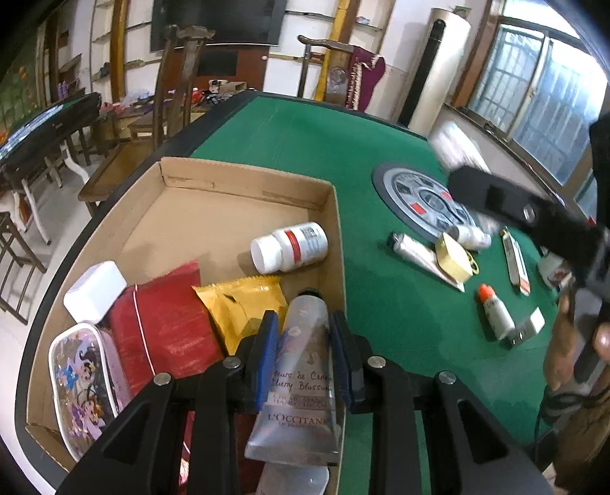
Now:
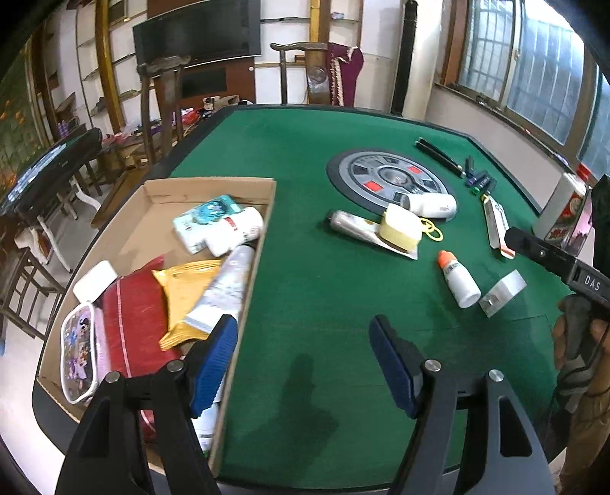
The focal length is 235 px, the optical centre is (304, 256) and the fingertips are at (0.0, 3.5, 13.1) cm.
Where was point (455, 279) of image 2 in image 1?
[497, 313]
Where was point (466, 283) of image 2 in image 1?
[507, 317]
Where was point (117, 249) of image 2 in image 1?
[121, 242]
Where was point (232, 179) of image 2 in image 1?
[275, 172]
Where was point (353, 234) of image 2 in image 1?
[416, 261]
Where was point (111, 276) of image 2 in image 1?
[120, 284]
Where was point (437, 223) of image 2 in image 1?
[473, 255]
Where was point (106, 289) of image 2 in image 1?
[114, 304]
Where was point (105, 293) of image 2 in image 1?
[113, 310]
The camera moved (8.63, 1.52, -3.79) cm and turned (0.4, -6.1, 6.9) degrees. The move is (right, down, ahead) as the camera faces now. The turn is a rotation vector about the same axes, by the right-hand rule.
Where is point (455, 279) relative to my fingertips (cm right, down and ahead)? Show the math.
Same point in image 1: (497, 313)
Lens distortion: too large to triangulate
Depth ≈ 20.2 cm
Right of the camera ≈ 15.4 cm
Down from the camera ≈ 2.3 cm
Offset = (right, down, depth) - fingertips = (15.4, 2.3, 20.2) - (0.0, 3.5, 13.1) = (15.4, -1.2, 7.1) cm
Between the fingers? no
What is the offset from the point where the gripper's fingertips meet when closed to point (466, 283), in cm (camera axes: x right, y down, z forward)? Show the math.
Same point in image 1: (507, 317)
Lens distortion: too large to triangulate
Depth ≈ 19.1 cm
Right of the camera ≈ 16.1 cm
Down from the camera ≈ 2.6 cm
Offset = (right, down, depth) - fingertips = (16.1, 2.6, 19.1) - (0.0, 3.5, 13.1) = (16.1, -0.9, 6.0) cm
Between the fingers? no
